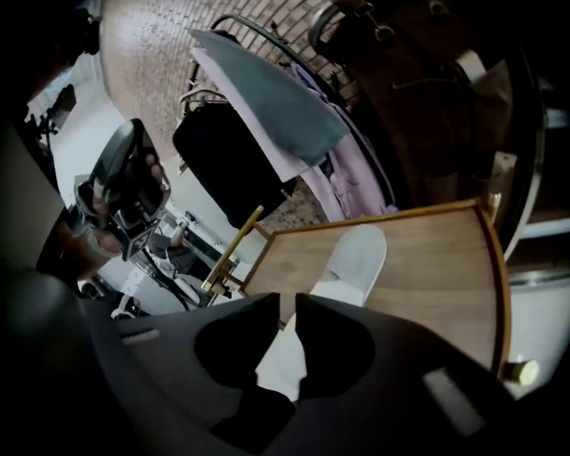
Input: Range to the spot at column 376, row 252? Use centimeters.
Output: 22 cm
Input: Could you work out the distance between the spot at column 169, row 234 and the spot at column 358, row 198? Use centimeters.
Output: 275 cm
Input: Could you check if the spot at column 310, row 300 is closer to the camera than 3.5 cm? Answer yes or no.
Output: No
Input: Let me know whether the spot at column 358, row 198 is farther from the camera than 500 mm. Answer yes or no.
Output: No
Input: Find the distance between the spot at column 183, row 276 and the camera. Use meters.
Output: 1.42 m
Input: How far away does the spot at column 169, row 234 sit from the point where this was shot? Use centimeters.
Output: 191 cm
